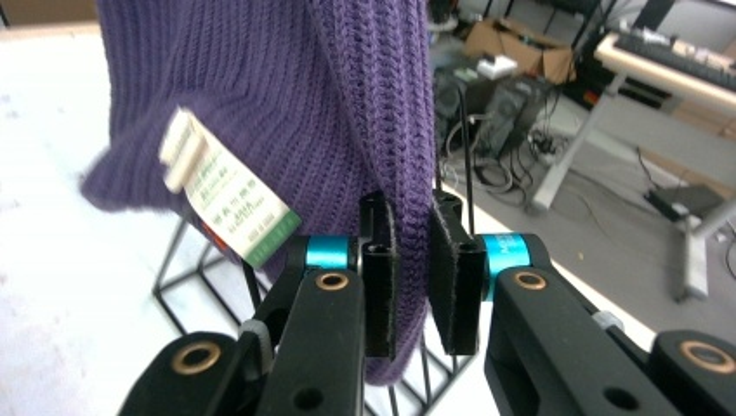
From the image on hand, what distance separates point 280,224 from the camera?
12.5cm

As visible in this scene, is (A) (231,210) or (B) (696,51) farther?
(B) (696,51)

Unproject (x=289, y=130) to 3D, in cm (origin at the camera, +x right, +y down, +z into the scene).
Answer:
(-2.7, -2.7, 13.2)

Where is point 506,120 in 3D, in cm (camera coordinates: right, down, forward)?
(59.3, -37.4, 161.4)

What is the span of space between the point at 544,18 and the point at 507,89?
160.8 centimetres

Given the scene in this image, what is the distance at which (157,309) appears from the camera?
0.266 meters

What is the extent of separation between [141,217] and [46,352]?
121mm

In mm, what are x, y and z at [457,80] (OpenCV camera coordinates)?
(350, -496, 1469)

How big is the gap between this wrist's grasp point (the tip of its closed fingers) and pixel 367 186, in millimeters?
17

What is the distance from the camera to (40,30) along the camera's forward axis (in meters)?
0.528

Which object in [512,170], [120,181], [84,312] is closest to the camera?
[120,181]

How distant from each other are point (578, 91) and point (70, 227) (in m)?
2.872

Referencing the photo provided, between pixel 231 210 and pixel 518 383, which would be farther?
pixel 231 210

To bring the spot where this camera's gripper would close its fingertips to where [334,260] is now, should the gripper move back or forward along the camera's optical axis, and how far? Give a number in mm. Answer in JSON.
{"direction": "back", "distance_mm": 31}

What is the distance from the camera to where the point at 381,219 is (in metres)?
0.094

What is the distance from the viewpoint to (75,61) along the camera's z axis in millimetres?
482

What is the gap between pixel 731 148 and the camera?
4.421 ft

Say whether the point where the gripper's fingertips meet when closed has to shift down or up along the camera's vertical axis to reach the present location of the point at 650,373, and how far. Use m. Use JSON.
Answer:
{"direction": "down", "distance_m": 0.018}

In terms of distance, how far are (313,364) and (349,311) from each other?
0.012 metres

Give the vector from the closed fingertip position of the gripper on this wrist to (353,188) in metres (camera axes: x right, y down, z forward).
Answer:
(-0.013, -0.013, 0.009)

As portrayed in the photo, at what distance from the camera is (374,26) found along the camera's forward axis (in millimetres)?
95

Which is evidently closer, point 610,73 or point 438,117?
point 438,117

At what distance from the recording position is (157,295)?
0.271 metres

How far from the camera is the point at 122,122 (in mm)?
175

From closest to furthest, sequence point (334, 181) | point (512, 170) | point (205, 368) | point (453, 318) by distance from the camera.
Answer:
point (205, 368) < point (453, 318) < point (334, 181) < point (512, 170)

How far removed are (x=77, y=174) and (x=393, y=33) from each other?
36.9 cm

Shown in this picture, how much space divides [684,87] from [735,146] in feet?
1.934
